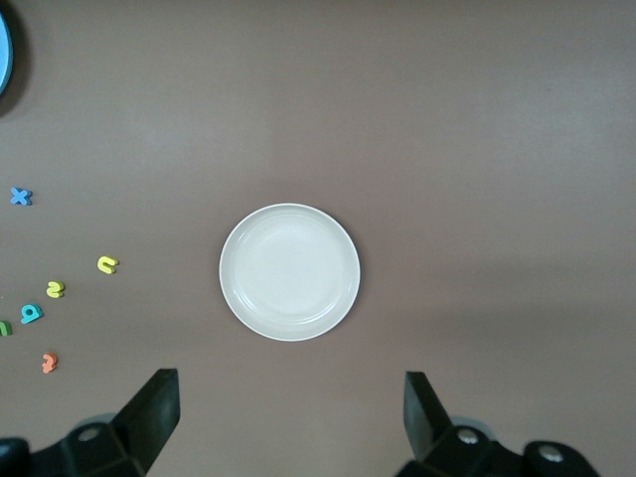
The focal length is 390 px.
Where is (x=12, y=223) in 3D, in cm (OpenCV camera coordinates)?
(-46.6, -2.6, 57.6)

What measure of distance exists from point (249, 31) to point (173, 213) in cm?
27.5

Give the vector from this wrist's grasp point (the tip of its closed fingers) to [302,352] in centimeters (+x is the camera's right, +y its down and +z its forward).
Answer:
(-1.6, 11.0, 41.8)

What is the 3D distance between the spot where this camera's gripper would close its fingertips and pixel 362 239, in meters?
0.399

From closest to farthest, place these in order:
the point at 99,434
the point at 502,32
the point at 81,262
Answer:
1. the point at 99,434
2. the point at 502,32
3. the point at 81,262

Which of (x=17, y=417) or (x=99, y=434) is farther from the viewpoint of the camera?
(x=17, y=417)

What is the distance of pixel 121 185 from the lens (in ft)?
1.836

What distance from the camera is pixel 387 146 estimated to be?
0.532 m

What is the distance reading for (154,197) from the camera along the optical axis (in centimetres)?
55.9

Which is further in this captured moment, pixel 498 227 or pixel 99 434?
pixel 498 227

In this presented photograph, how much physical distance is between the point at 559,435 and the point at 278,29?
721 mm

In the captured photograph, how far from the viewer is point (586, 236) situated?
53.5 centimetres

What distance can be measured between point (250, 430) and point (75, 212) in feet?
1.412

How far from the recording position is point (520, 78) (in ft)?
1.673

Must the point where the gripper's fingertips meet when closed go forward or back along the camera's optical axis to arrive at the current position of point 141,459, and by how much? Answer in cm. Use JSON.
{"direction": "back", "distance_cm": 4.4}

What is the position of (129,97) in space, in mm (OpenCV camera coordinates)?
(-270, -201, 540)

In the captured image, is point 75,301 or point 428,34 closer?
point 428,34

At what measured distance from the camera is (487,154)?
0.526 metres

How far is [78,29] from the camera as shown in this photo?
53.1cm

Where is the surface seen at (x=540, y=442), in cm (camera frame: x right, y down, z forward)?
(5.8, 5.3, 10.0)

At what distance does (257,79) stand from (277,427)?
1.717 ft

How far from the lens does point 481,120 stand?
0.520 meters

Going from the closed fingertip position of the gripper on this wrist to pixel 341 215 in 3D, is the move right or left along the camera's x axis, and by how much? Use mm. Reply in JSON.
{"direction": "right", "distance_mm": 40}

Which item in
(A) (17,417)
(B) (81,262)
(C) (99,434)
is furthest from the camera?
(A) (17,417)

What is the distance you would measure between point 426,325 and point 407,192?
197 millimetres

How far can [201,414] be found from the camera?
0.607m

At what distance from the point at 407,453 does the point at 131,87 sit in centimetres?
68.3
